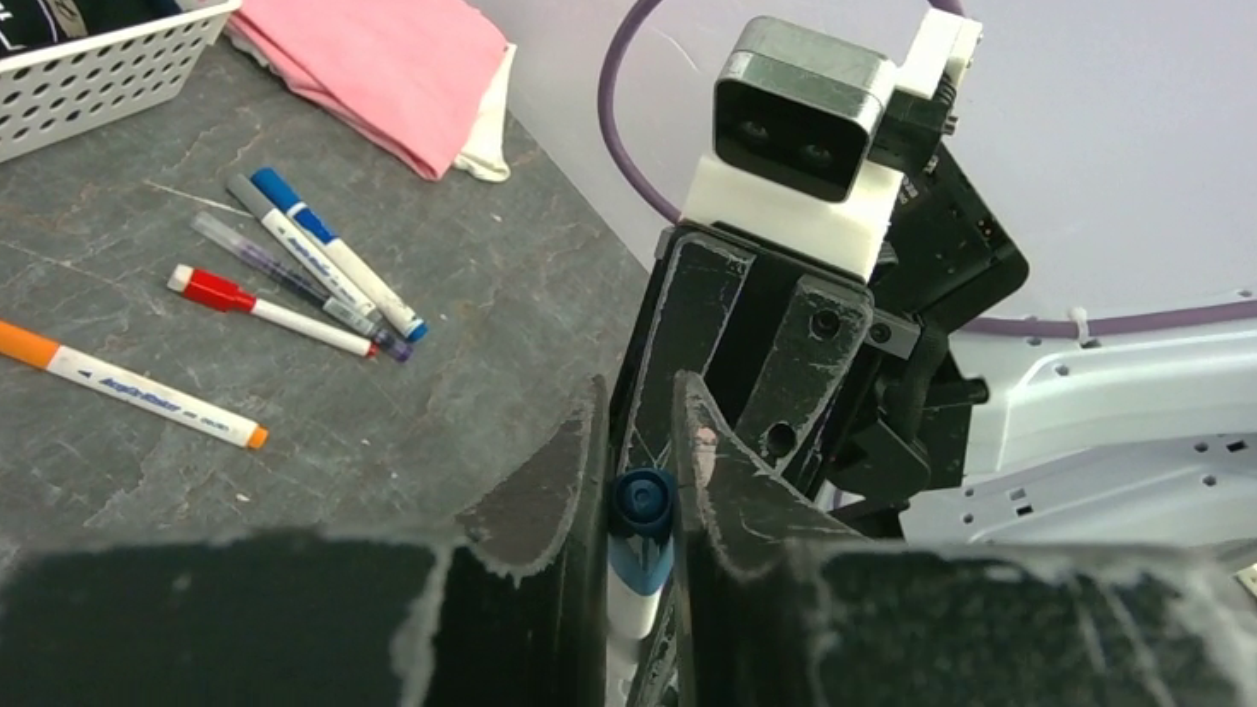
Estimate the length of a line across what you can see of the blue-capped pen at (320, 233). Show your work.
Physical size ~ 14.3 cm
Endpoints: (258, 171), (421, 336)
Apparent size = sqrt((421 - 258)**2 + (336 - 171)**2) = 232 px
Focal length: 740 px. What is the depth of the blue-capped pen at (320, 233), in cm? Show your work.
Depth = focal length * physical size / apparent size = 740 * 14.3 / 232 = 45.6 cm
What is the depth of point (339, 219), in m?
0.495
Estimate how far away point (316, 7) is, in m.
0.573
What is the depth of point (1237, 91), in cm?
56.1
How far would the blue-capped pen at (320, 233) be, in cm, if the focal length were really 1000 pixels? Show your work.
Depth = focal length * physical size / apparent size = 1000 * 14.3 / 232 = 61.6 cm
